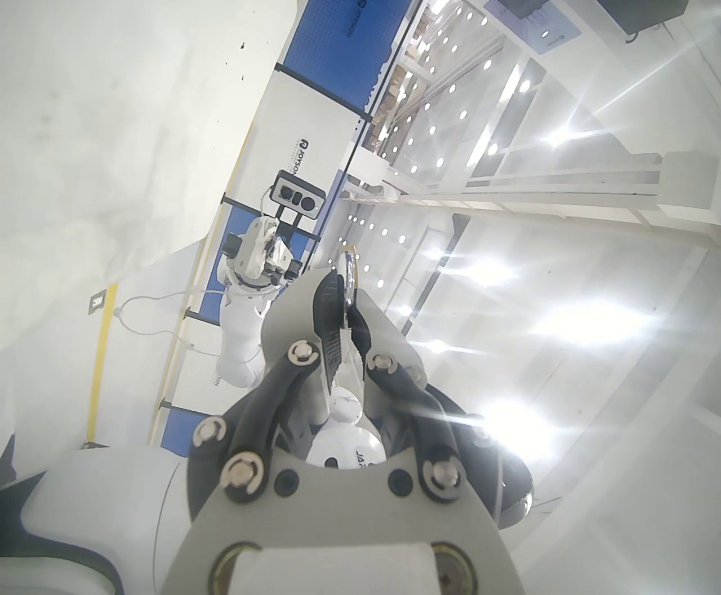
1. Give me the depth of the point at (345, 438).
0.53 metres
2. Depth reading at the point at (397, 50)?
2.58 metres
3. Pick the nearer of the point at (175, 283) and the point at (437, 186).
The point at (175, 283)
